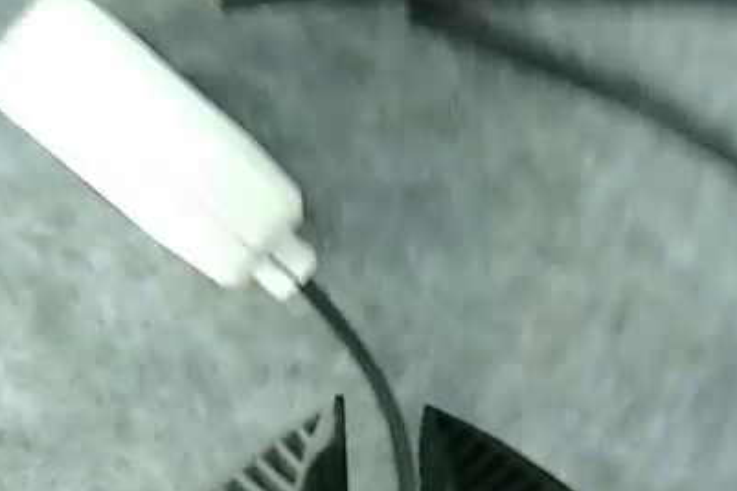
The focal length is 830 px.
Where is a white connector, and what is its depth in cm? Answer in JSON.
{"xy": [68, 74], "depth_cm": 11.6}
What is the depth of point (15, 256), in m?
0.140
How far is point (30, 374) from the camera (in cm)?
14.3
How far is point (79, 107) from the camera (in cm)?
11.7
